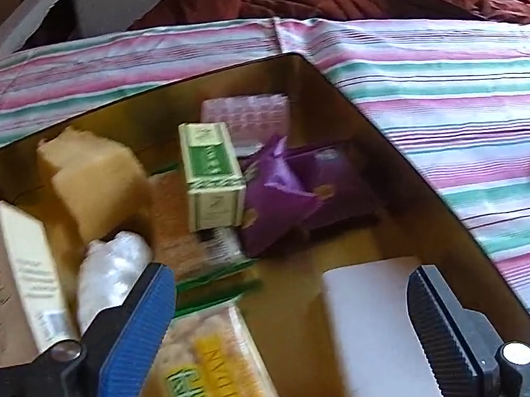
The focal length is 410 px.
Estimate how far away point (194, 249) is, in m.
0.23
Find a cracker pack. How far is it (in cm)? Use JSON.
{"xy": [226, 386], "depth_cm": 16.4}
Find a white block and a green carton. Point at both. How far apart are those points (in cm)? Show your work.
White block: at (379, 346), depth: about 17.6 cm
Green carton: at (210, 177), depth: about 22.9 cm
Offset in the image plane: about 11.8 cm
Depth offset = 22.9 - 17.6 = 5.3 cm
Total distance = sqrt(offset in the image plane^2 + depth offset^2) = sqrt(11.8^2 + 5.3^2) = 12.9 cm
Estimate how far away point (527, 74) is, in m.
0.41
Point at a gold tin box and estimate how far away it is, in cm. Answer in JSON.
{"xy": [432, 204], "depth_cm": 21.5}
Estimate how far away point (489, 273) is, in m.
0.18
